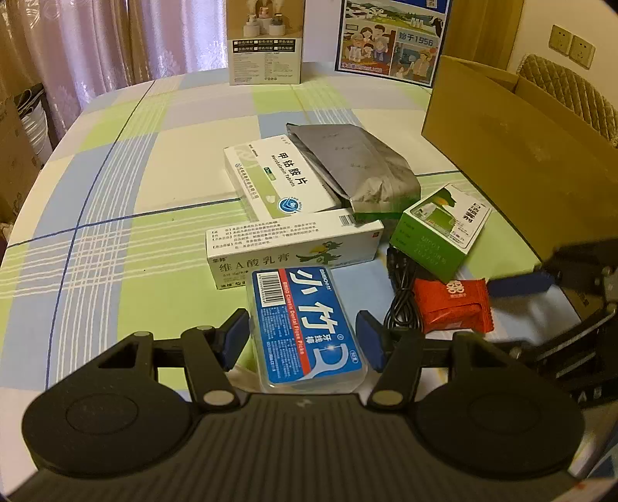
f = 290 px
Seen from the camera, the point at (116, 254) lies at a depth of 22.0cm.
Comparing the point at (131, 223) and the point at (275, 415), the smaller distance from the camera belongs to the point at (275, 415).
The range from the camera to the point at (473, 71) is 24.7cm.
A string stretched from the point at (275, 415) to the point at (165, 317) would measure 16.6cm.
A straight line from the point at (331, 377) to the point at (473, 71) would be 34.2cm long.
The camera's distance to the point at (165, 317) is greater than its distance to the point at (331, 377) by 7.1cm.
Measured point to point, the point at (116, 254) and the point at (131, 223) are 3.7cm apart.
